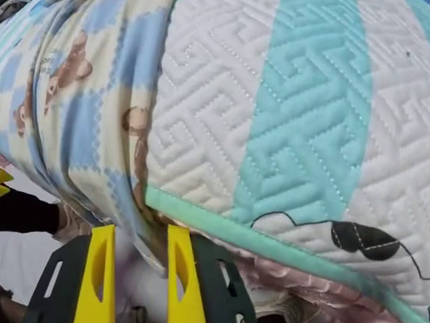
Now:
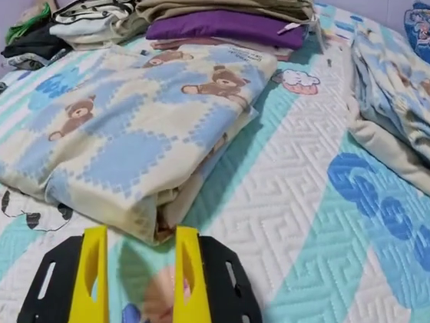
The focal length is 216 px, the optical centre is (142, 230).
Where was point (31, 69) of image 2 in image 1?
[14, 12]
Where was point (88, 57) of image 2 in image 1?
out of view
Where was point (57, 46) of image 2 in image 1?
out of view
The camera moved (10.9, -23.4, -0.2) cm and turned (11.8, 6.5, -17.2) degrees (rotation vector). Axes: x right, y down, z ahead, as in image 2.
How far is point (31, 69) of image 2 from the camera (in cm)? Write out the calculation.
In image 1: (14, 12)
Lens distortion: too large to triangulate
Depth by eye ≈ 58.8 cm
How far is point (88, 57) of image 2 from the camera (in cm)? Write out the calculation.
In image 1: out of view, so can't triangulate
Depth by eye ≈ 49.4 cm
